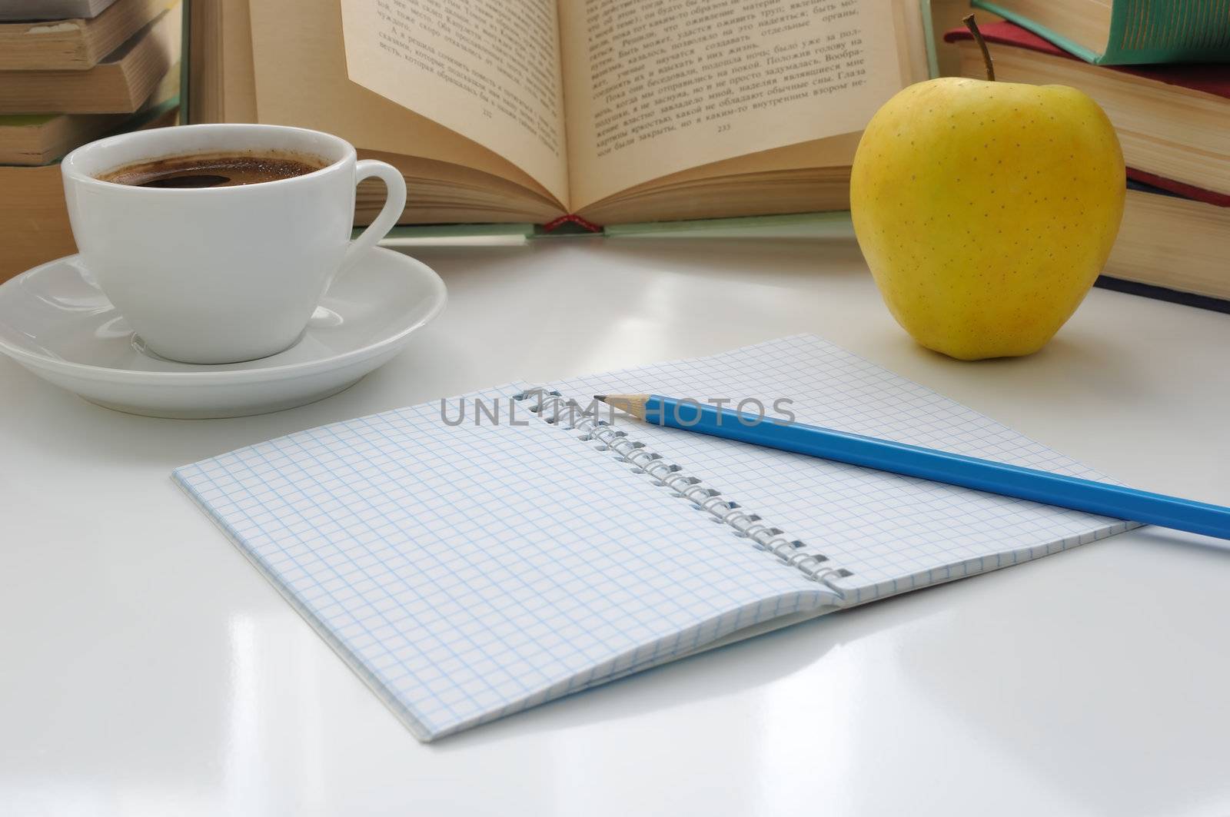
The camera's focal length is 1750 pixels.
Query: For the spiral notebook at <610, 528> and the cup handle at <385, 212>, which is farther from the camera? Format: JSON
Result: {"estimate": "cup handle"}
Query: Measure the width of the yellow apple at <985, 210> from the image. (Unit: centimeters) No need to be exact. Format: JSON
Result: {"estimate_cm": 8}
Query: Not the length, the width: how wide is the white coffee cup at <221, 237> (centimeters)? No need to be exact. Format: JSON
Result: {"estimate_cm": 8}
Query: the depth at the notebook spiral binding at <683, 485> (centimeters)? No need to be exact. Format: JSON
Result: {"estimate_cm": 42}
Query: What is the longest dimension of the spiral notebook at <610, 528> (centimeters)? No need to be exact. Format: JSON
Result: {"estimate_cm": 20}
